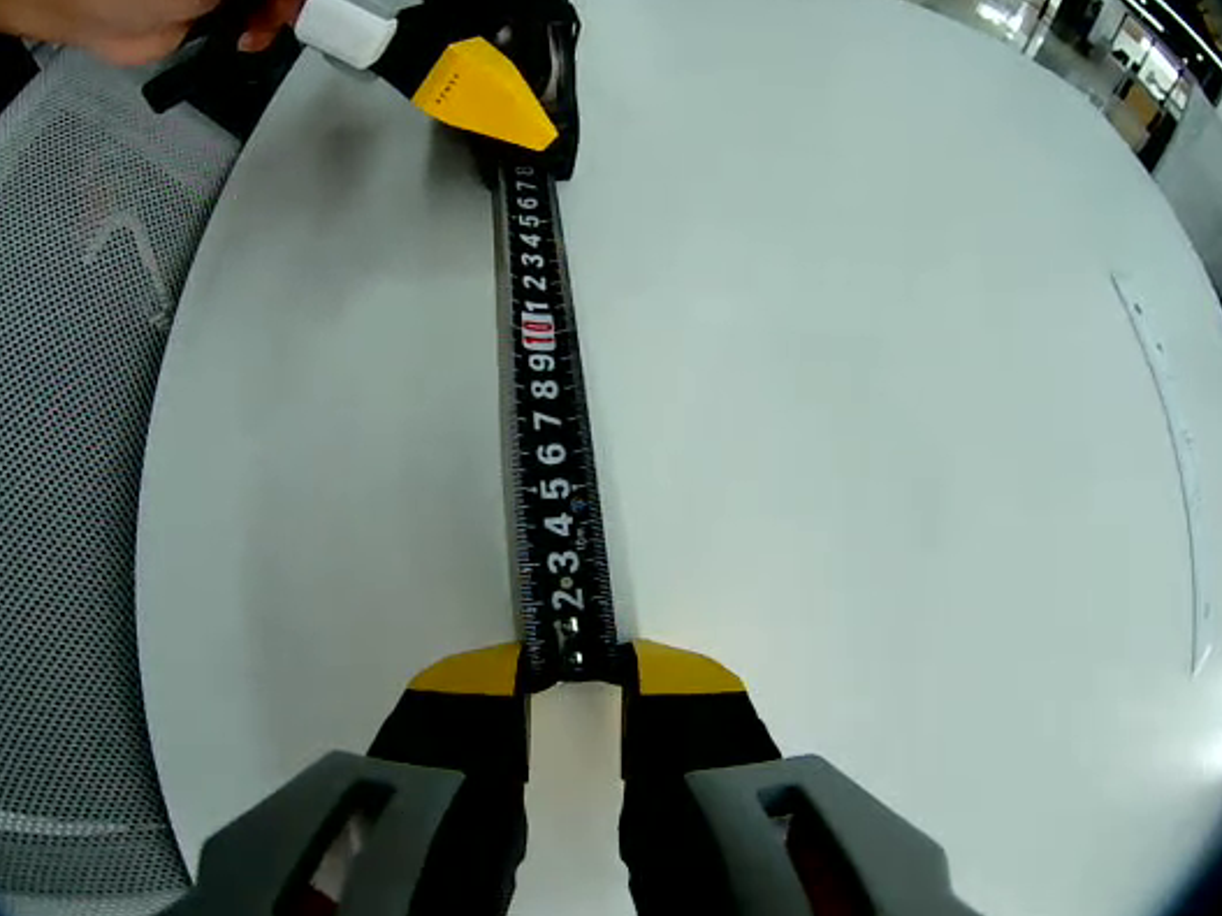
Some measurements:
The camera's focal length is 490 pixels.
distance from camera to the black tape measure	4.4 in
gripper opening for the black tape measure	0.9 in
